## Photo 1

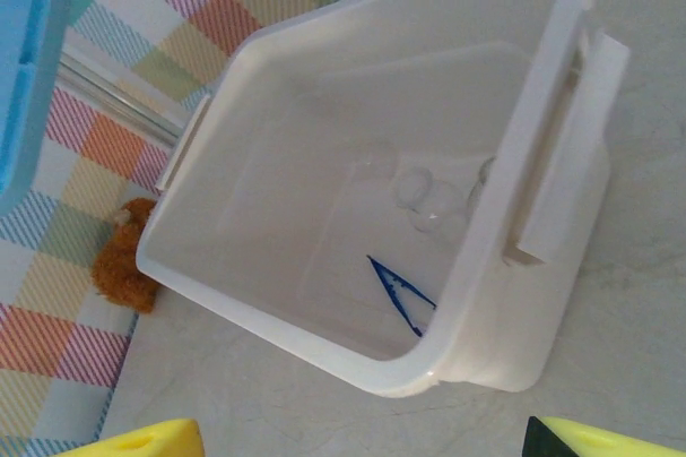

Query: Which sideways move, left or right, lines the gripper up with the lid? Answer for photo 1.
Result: left
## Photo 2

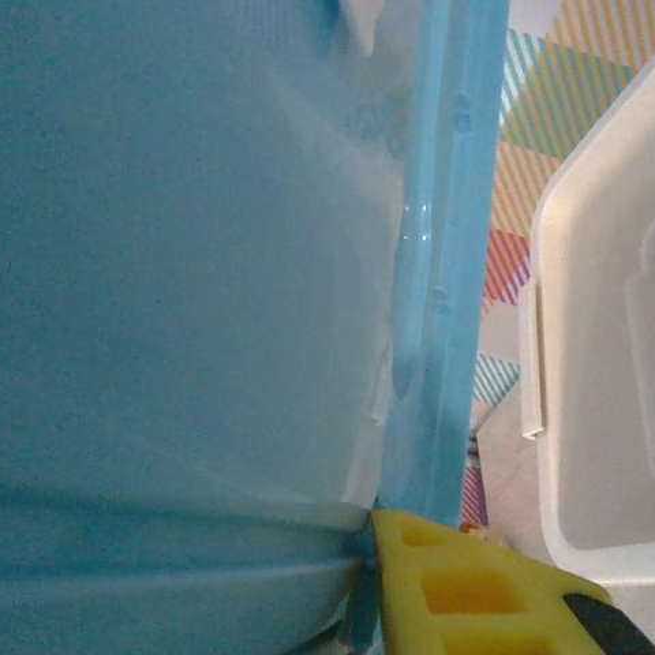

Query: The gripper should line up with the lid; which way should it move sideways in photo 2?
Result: right
